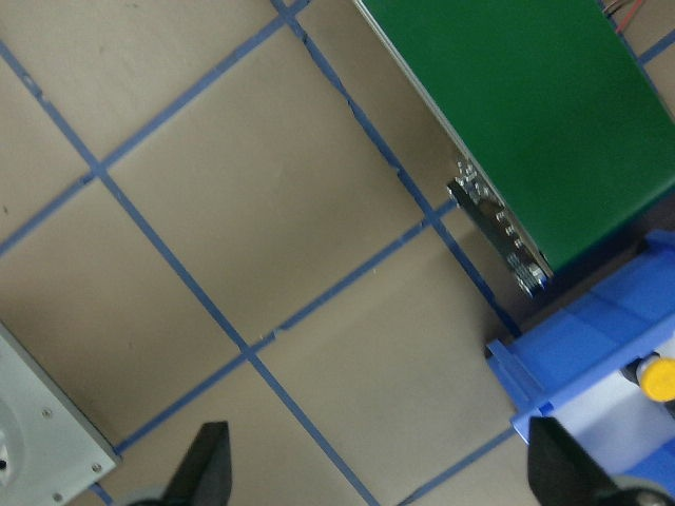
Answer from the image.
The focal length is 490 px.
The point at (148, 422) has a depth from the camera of 54 centimetres.
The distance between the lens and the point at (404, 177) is 49 centimetres.
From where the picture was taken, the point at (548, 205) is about 42 centimetres away.
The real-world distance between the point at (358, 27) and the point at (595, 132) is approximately 23 centimetres.
